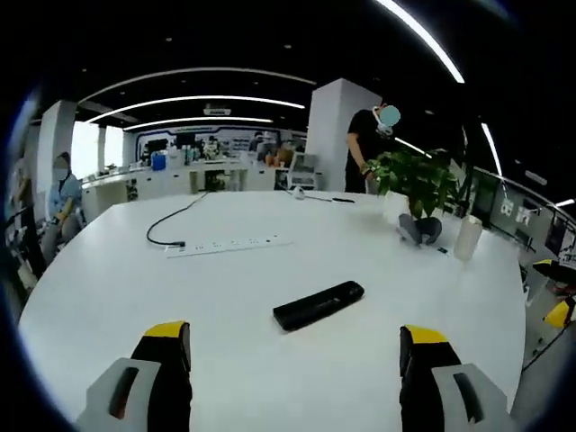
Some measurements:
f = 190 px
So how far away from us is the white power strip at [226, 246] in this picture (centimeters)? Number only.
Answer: 41.2
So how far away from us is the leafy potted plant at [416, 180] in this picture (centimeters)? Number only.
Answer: 52.7
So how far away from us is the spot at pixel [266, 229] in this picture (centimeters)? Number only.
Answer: 52.7
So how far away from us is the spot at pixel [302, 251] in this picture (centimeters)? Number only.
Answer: 42.8
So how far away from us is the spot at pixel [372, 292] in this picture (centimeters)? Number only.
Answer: 30.7
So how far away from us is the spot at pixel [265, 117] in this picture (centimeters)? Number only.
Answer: 432.7
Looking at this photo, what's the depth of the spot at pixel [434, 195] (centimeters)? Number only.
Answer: 51.1
